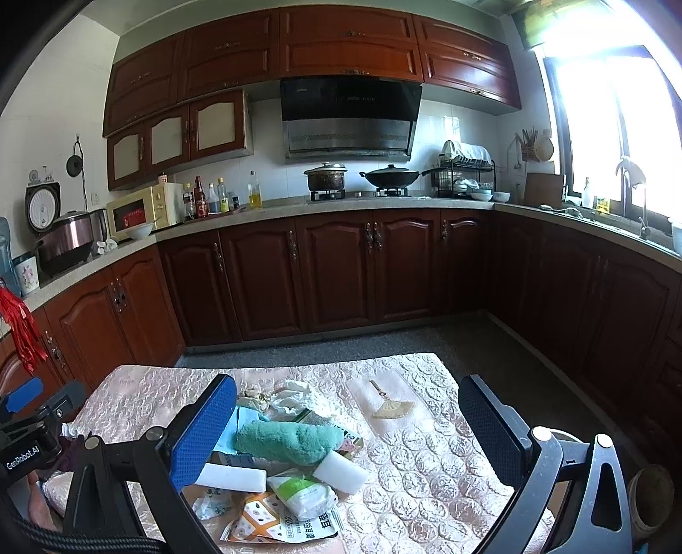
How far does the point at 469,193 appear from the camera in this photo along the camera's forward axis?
161.9cm

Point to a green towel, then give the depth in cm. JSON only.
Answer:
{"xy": [294, 439], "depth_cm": 28.5}

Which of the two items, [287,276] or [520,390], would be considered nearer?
[520,390]

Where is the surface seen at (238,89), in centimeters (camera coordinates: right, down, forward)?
(-66.0, -133.4, 113.9)

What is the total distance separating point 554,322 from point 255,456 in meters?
1.442

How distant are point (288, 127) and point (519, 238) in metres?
1.596

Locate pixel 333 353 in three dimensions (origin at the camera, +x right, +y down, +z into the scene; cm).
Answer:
(-5.8, 28.8, 148.1)

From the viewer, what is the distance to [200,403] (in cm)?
8.5

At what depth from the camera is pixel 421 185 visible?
73.96 inches

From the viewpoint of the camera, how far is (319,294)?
1.473m

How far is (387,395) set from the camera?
43.8 centimetres

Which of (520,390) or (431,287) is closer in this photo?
(520,390)

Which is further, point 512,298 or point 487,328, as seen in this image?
point 487,328

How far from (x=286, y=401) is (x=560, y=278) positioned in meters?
1.332

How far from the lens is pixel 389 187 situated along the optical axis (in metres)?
1.526

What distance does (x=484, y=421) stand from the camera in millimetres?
82

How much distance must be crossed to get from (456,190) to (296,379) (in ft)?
5.801

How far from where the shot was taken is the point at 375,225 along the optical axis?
1.362m
